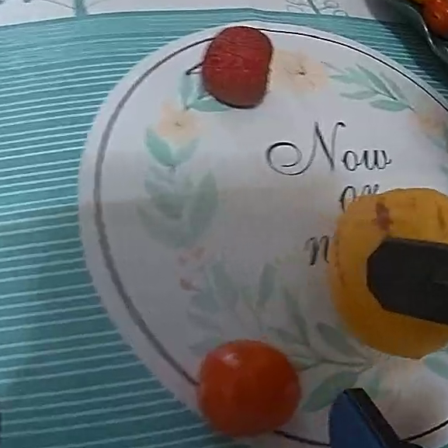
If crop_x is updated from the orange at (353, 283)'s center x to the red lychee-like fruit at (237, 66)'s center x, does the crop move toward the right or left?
Left.

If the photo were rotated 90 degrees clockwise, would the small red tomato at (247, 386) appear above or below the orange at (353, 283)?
Above.

